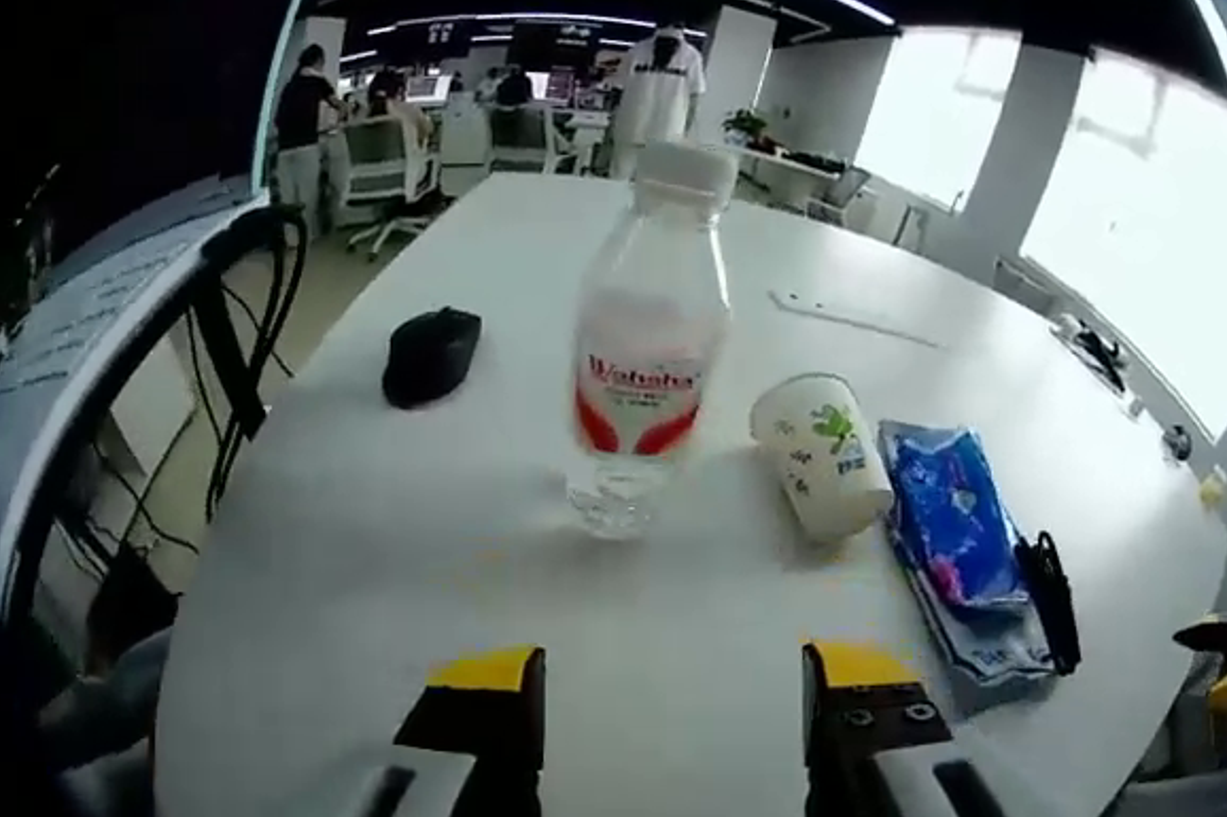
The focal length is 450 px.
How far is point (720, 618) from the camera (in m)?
0.200
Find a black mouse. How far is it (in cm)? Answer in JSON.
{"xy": [434, 344], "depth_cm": 25.2}
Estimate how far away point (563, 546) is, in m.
0.211
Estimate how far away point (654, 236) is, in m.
0.125
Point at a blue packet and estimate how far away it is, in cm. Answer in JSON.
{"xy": [952, 520], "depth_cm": 24.8}
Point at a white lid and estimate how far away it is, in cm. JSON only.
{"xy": [697, 175], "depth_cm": 11.2}
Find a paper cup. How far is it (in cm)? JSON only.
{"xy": [811, 429], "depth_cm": 23.1}
